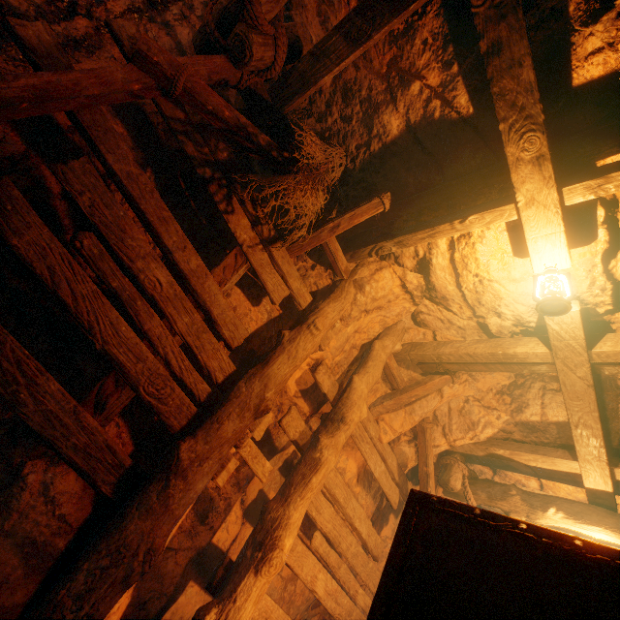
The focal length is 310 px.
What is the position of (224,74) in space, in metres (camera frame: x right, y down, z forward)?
(-0.80, -2.19, 2.88)

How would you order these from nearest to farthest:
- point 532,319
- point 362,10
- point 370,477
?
1. point 362,10
2. point 532,319
3. point 370,477

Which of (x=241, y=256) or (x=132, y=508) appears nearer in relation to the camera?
(x=132, y=508)

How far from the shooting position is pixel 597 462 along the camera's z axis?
3.73 meters

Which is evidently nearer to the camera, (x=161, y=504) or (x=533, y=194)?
(x=161, y=504)

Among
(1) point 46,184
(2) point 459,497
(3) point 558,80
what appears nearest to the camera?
(1) point 46,184

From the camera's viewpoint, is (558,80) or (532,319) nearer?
(558,80)

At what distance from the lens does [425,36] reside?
2.79 m

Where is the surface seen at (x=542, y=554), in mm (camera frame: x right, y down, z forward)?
(790, 829, 1051)

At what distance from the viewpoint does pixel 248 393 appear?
2635 millimetres

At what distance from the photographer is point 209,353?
2688 millimetres

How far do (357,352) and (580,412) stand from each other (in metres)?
2.60

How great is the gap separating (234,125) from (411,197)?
192 centimetres

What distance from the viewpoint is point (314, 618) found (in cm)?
415

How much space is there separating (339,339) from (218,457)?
2114 mm

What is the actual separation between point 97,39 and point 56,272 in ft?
7.45

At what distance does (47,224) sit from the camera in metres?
2.33

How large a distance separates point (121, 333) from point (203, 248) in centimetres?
134

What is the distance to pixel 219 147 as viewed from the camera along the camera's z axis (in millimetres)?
2990

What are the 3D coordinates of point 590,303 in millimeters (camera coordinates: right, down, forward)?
(2887, -65, 3191)

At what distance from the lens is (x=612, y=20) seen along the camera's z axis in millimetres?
2139

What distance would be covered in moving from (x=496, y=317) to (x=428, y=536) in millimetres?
3362

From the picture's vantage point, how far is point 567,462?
411cm
